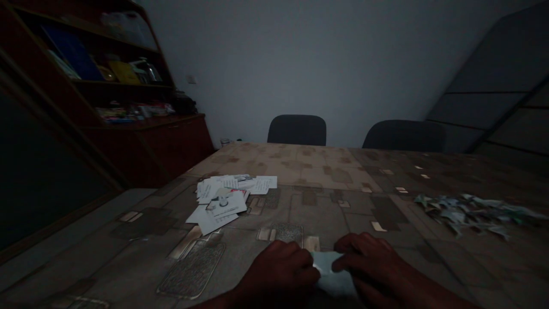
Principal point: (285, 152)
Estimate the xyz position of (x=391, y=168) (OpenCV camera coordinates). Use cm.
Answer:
(42.0, 8.2, 53.5)

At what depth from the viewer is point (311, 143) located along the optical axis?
0.894m

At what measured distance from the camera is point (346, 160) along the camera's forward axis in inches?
23.23

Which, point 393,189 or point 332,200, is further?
point 393,189

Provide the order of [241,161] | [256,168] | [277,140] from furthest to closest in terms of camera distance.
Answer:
[277,140] > [241,161] > [256,168]

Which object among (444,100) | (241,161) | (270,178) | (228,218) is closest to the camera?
(228,218)

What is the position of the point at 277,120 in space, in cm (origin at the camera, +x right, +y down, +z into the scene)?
(-5.4, -30.3, 94.4)

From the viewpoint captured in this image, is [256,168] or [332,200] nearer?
[332,200]

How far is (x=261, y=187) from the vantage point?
397 mm

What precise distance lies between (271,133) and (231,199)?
0.703 meters

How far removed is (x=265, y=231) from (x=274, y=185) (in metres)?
0.160

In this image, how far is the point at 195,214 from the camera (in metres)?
0.297

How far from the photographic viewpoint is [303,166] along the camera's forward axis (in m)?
0.525

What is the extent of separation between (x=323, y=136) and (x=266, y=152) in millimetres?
476

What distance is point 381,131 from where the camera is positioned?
155.7 cm

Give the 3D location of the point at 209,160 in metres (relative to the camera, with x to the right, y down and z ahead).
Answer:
(-0.302, 0.044, 0.544)

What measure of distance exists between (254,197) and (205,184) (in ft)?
0.510

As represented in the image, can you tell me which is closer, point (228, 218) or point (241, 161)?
point (228, 218)

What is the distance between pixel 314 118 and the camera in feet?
3.061

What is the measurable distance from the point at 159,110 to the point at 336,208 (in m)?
1.705

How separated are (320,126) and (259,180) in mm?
692

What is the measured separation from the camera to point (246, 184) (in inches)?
15.89

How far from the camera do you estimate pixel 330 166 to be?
534mm
